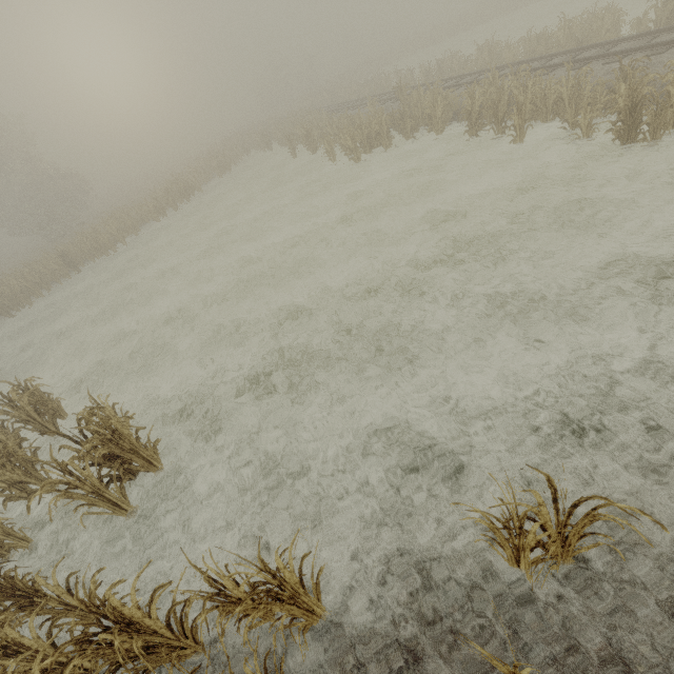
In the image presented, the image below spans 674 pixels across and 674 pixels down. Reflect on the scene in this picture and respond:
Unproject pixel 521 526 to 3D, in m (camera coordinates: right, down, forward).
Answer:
(1.51, 1.55, 2.76)

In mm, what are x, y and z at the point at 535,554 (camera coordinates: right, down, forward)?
(2111, 2313, 3584)

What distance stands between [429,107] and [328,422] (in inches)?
636

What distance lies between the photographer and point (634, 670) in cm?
280

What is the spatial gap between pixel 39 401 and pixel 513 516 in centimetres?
1026

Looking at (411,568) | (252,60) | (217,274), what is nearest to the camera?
(411,568)

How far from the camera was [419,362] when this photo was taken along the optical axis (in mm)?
6219

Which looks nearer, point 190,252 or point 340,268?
point 340,268

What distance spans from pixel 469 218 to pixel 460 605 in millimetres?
8866

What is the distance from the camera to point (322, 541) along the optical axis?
448cm

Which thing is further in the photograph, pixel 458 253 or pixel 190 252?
pixel 190 252

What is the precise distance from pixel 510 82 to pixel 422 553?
52.2ft

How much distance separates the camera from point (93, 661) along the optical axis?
356 cm

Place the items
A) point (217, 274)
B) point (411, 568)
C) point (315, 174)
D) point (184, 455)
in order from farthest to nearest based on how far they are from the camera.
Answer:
point (315, 174), point (217, 274), point (184, 455), point (411, 568)

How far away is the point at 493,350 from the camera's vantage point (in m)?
5.80

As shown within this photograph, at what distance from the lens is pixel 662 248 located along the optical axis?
610cm

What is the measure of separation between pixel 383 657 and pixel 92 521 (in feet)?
18.9

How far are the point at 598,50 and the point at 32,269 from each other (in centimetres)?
3111

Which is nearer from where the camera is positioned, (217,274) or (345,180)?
(217,274)

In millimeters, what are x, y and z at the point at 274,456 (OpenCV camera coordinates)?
(-1086, 2071, 5840)

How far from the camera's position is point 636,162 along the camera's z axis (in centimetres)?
845

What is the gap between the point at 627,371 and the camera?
15.3ft

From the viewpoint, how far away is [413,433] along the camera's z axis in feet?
17.0
